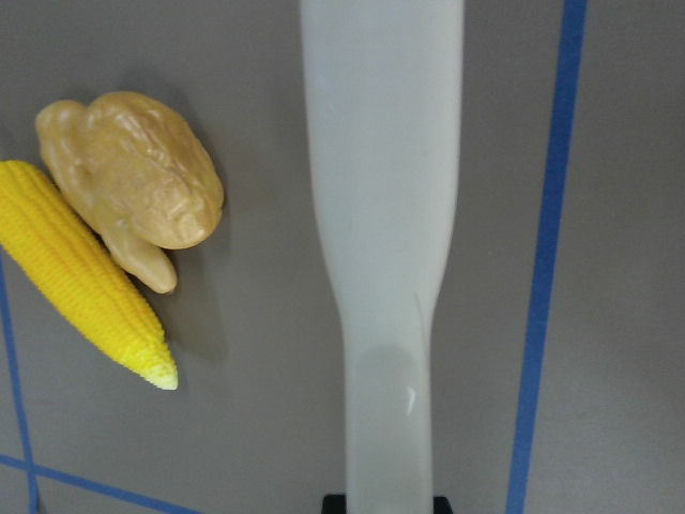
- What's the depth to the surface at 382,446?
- 119 mm
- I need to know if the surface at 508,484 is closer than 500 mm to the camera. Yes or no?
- Yes
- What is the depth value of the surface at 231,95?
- 293 mm
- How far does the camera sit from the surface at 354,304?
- 118 mm
